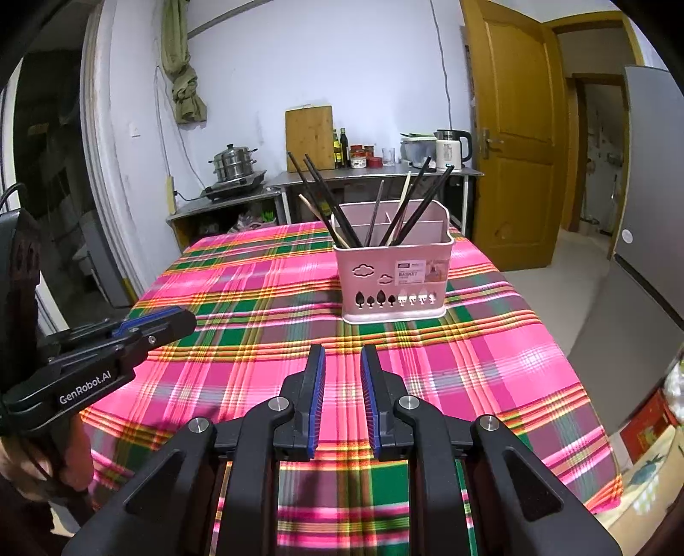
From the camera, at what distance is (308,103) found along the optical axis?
1.418m

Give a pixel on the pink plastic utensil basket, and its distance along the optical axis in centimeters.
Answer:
[396,273], 31.9 centimeters

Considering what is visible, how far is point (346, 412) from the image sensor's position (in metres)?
0.246

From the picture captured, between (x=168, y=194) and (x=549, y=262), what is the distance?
2.809 m

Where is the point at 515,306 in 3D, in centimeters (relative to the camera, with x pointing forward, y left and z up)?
(33.8, -26.6, -2.8)

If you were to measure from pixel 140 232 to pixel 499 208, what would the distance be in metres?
2.136

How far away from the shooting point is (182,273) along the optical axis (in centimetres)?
56.2

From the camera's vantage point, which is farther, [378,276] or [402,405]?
[378,276]

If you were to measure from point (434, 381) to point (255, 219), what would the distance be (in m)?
1.373

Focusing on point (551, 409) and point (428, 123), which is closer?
point (551, 409)

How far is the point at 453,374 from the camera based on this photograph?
26.8 cm

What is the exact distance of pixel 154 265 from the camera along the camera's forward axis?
49.03 inches

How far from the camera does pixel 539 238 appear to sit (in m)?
1.536

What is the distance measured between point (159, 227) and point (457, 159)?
1.714 m

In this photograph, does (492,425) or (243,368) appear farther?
(243,368)

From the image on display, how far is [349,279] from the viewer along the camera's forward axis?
1.076 feet

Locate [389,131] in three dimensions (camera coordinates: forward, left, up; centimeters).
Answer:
(150.8, -32.3, 103.8)

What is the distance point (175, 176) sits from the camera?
1.334 metres
